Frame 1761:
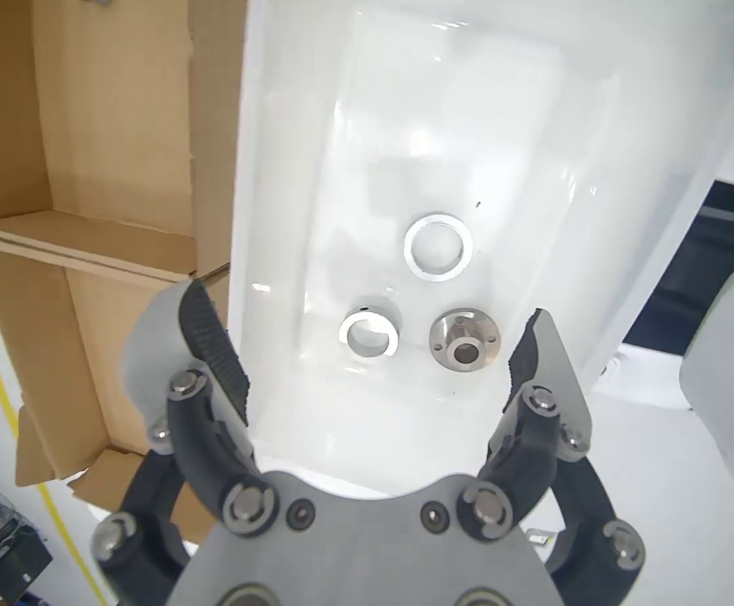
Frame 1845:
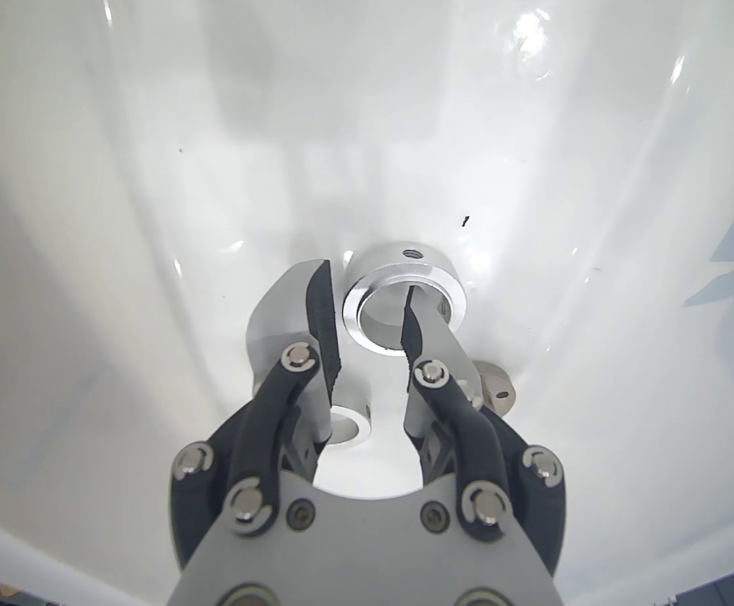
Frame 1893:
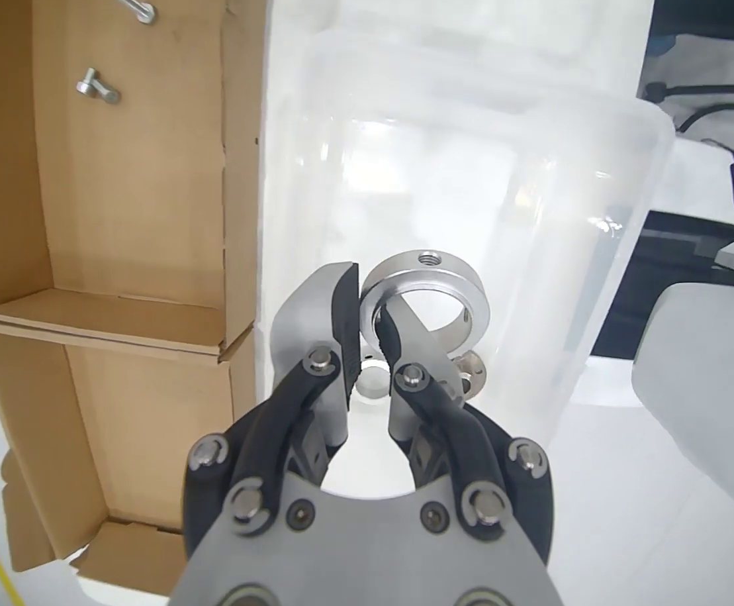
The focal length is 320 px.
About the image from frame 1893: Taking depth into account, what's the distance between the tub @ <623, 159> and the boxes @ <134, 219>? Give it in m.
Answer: 0.380
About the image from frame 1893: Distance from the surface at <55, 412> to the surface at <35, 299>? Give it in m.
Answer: 0.129
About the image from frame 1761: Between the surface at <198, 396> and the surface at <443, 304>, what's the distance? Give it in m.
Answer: 0.207
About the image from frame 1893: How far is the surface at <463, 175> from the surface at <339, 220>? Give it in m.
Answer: 0.107
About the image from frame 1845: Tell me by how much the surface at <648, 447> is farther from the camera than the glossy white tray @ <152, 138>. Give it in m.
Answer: 0.141
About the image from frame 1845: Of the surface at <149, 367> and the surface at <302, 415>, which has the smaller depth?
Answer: surface at <302, 415>
